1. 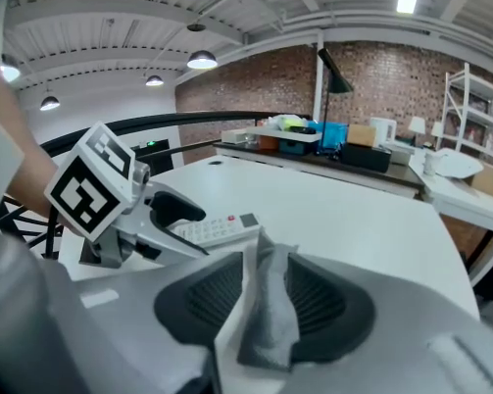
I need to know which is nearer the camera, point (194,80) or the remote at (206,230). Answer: The remote at (206,230)
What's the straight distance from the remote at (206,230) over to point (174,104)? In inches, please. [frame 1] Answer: 262.5 inches
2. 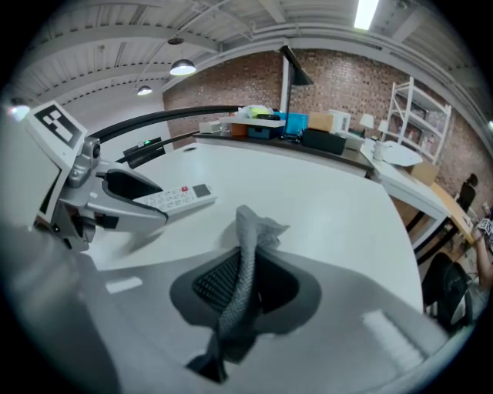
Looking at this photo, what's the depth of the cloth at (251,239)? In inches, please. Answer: 3.9 inches
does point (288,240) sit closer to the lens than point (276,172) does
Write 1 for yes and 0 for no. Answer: 1
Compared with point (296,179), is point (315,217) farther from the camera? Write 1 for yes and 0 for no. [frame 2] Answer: 0
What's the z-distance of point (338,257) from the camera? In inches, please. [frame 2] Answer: 4.2 inches
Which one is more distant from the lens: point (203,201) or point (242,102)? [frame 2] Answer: Point (242,102)
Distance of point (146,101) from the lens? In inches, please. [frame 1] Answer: 162.4 inches
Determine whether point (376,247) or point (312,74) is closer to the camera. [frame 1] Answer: Point (376,247)
